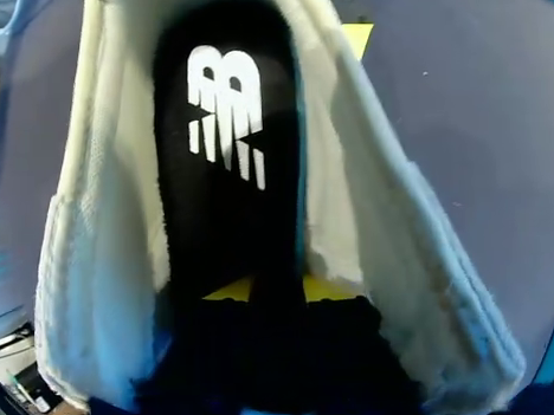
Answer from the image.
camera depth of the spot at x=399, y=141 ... 123 mm.
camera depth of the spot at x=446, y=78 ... 115 mm.
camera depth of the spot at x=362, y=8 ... 72 mm.
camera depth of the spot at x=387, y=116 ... 122 mm.
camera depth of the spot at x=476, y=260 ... 126 mm.
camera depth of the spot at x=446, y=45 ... 111 mm.
